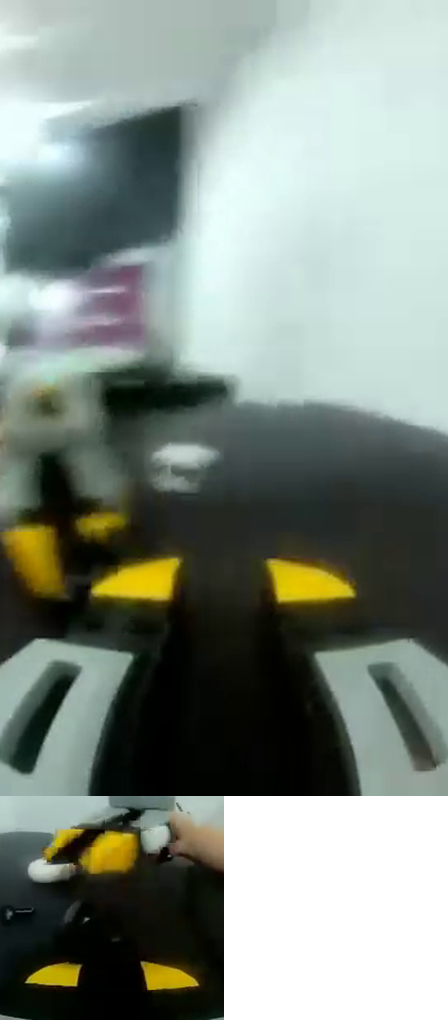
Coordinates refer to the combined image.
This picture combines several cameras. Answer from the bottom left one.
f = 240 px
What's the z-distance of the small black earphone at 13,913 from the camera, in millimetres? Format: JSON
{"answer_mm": 206}
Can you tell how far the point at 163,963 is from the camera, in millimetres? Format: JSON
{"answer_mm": 159}
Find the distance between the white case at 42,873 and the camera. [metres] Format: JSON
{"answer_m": 0.282}
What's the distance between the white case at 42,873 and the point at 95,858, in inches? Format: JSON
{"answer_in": 5.3}
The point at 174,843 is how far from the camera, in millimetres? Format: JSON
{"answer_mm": 299}
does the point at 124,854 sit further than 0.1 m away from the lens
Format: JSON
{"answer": true}
